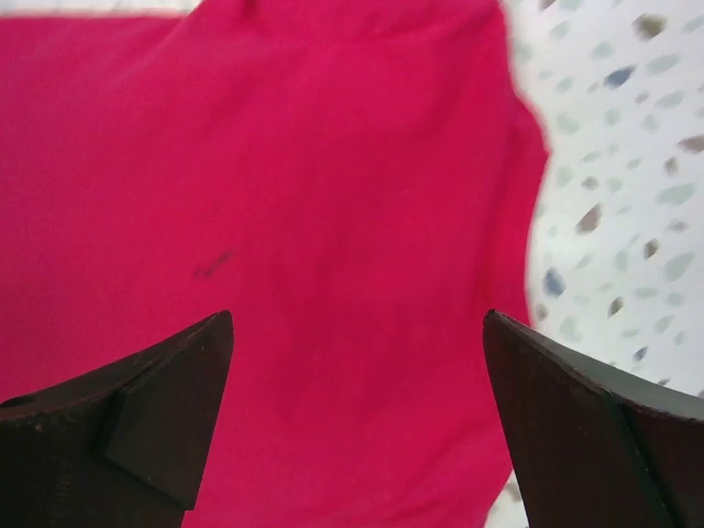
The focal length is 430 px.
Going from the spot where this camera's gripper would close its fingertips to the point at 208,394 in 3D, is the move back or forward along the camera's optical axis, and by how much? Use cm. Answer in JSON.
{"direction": "back", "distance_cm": 2.4}

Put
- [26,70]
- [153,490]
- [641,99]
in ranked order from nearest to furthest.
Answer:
[153,490] → [641,99] → [26,70]

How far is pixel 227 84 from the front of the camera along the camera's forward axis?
32.0cm

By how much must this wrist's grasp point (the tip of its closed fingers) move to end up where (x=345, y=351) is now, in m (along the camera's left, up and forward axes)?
(0.010, -0.044, 0.185)

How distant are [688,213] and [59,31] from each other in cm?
48.6

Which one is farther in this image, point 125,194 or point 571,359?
point 125,194

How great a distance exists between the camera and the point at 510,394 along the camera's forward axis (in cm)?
12.3

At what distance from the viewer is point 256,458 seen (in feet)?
1.109

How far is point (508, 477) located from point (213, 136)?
349 millimetres

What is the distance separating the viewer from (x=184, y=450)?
4.27 inches

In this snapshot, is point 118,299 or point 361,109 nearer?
point 361,109

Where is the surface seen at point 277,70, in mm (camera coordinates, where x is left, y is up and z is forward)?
(61, 147, 316)

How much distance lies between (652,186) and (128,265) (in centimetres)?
40.0

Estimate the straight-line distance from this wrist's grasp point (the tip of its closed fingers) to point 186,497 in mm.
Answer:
71

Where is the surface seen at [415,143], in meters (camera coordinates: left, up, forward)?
(-0.039, 0.092, 0.311)

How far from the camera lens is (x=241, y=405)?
34.1 centimetres

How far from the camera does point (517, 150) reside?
0.307 meters

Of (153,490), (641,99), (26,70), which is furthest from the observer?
(26,70)

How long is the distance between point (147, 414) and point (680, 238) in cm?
35.8

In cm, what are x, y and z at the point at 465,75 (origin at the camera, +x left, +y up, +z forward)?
(-7.4, 13.8, 30.4)

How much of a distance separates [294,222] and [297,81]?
0.103 metres

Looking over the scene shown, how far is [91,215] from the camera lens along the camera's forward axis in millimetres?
338

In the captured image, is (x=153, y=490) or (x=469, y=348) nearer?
(x=153, y=490)

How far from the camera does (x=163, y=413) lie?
0.097 meters

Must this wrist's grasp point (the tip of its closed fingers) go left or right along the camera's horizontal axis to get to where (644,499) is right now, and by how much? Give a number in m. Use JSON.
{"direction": "right", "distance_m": 0.046}

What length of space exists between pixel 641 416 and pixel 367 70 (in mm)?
299

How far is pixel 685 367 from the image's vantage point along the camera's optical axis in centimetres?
31.9
